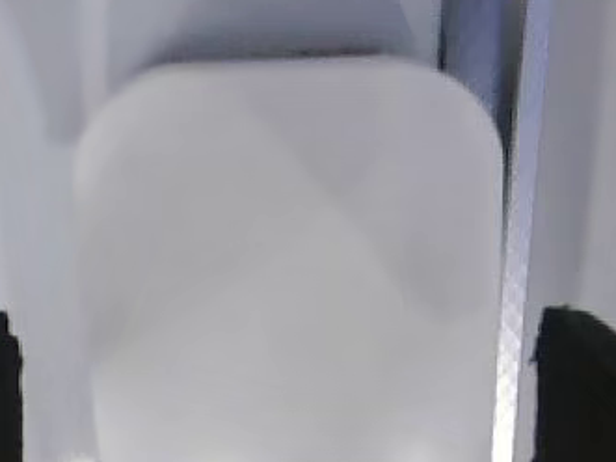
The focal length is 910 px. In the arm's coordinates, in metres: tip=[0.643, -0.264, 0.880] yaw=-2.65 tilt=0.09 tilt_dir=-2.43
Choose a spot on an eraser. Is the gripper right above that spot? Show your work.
Eraser: pixel (291, 362)
Spot straight below the gripper: (268, 320)
Gap right in the picture ~ 0.004 m
Gap up in the picture ~ -0.007 m
Picture right, in the arm's axes = (cos(yaw), sin(yaw)) = (cos(-2.65), sin(-2.65)) = (-0.882, -0.472)
Picture up, in the arm's axes = (-sin(yaw), cos(yaw)) = (0.472, -0.882)
Move = gap right * picture right + gap up * picture up = 0.004 * (-0.882, -0.472) + (-0.007) * (0.472, -0.882) = (-0.007, 0.004) m
Goal = tip + move = (0.643, -0.264) + (-0.007, 0.004) = (0.636, -0.260) m
Distance to move = sqrt((-0.007)**2 + 0.004**2) = 0.008 m
Lined up (within 0.02 m)? 0.008 < 0.02, so yes
